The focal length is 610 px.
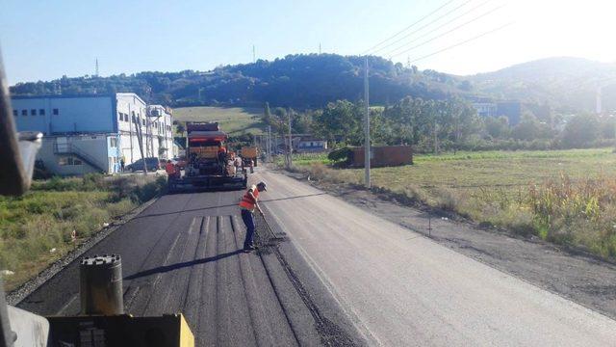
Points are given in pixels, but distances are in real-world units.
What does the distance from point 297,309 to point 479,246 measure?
7441 mm

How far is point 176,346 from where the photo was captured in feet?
15.4

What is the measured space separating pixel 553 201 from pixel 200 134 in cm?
2194

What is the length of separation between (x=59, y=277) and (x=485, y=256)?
29.2 ft

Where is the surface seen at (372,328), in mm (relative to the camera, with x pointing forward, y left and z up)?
(8047, -838, -2022)

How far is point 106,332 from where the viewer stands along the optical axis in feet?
15.4

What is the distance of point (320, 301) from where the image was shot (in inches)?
371

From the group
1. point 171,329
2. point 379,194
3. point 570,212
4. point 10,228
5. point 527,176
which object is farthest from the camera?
point 527,176

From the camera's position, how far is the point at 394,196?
29.6m

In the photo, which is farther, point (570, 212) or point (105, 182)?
point (105, 182)

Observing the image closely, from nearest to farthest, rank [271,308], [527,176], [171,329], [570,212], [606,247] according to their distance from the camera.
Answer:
[171,329]
[271,308]
[606,247]
[570,212]
[527,176]

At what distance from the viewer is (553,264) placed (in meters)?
12.7

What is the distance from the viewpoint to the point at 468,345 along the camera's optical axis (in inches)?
289

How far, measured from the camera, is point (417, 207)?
24953mm

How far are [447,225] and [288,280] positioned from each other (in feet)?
31.5

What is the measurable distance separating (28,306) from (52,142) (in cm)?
5106

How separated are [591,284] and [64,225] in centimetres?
1677

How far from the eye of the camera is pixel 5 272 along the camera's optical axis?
13172mm

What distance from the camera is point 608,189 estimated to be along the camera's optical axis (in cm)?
2072

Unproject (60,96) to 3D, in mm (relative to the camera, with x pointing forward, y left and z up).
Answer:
(59938, 24168, 7462)

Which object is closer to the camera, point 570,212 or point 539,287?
point 539,287

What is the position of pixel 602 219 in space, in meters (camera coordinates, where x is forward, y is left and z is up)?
(16.34, -7.82, -1.22)

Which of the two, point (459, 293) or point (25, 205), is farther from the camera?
point (25, 205)
